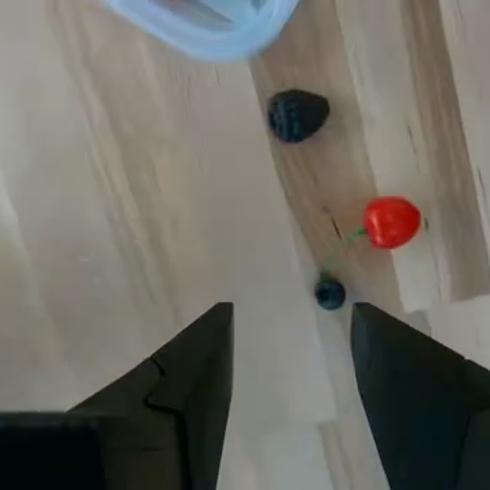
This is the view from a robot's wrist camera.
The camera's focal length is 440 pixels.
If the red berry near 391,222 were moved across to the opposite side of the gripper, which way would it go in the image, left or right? left
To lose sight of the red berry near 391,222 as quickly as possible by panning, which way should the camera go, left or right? left
